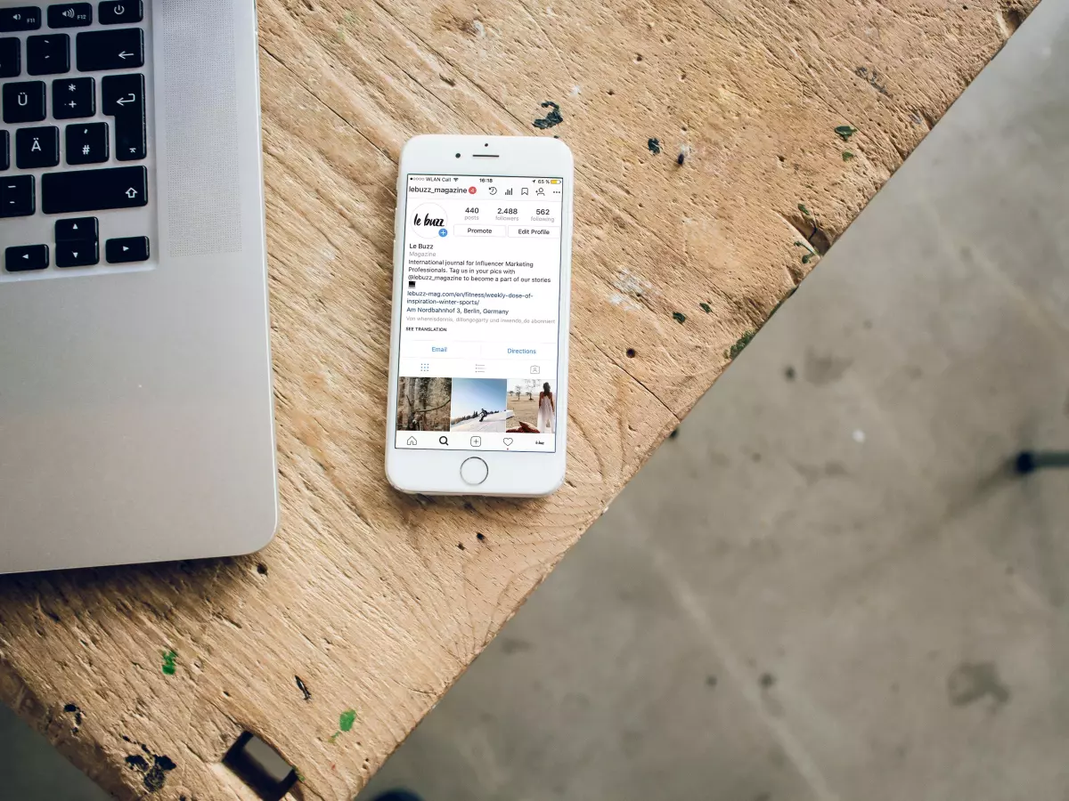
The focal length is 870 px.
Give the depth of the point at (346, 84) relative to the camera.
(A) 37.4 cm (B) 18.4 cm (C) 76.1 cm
A
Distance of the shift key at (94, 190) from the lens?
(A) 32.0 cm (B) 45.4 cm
A
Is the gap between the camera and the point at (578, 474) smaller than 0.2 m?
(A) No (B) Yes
A
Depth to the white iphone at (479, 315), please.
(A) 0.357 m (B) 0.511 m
A
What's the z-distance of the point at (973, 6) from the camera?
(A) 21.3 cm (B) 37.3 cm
B
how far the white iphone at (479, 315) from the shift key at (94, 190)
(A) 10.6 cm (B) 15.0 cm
B
